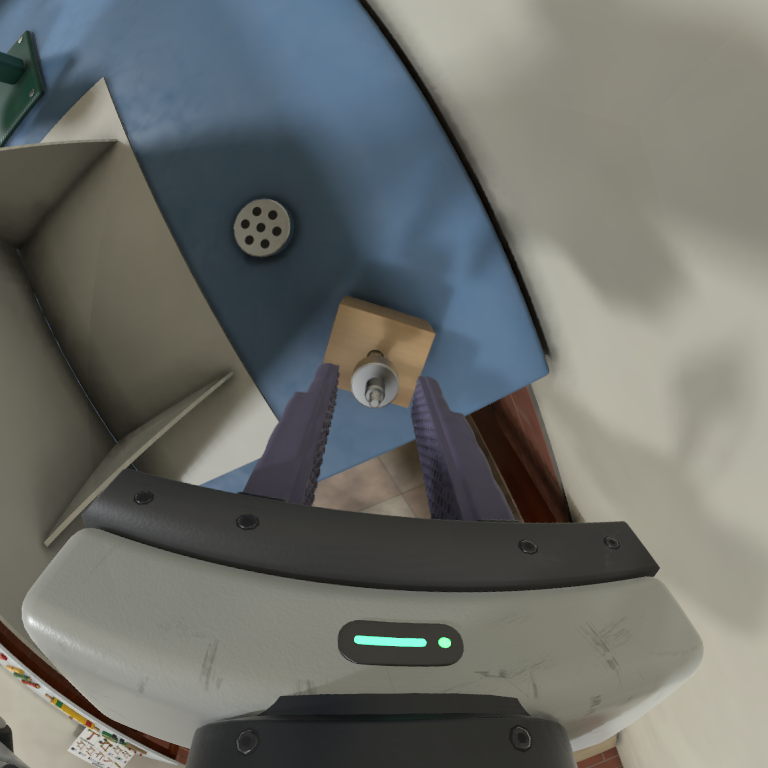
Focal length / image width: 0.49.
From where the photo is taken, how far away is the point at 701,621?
0.527 ft

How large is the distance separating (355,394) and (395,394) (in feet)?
0.075

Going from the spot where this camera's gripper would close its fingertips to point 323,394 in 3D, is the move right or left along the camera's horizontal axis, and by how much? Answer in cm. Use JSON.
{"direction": "left", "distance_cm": 2.2}

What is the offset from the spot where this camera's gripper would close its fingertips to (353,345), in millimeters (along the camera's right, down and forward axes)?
(-17, -30, 54)

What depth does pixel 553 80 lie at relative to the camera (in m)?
0.112

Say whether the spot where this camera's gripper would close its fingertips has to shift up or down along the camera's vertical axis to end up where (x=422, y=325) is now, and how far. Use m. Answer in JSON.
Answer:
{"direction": "up", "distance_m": 0.046}

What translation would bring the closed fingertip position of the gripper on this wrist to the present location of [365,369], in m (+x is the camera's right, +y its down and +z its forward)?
(-0.006, -0.012, 0.001)

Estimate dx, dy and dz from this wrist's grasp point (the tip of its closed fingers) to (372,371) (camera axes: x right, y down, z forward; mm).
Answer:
(-2, -11, 2)

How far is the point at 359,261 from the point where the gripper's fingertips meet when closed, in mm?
127

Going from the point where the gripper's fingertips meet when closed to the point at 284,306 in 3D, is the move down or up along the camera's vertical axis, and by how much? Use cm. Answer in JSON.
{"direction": "up", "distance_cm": 6.7}

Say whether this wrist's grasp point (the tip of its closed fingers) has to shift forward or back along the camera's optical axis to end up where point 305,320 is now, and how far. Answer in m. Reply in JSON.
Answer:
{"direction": "forward", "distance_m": 0.093}

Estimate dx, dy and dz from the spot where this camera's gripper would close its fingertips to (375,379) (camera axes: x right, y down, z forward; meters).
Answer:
(0.000, -0.006, 0.000)

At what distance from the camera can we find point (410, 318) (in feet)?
0.937

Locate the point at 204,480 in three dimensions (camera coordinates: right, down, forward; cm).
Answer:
(-18.7, 10.0, 35.3)

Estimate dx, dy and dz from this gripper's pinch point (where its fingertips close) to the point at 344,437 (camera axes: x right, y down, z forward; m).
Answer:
(-0.032, 0.045, 0.131)

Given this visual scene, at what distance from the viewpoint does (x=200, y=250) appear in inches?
10.90

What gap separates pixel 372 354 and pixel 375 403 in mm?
74

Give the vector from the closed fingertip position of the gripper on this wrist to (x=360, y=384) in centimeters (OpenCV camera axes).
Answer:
(-0.9, -0.3, 0.5)

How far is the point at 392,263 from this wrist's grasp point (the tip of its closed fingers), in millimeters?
126

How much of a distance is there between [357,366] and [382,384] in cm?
2.1
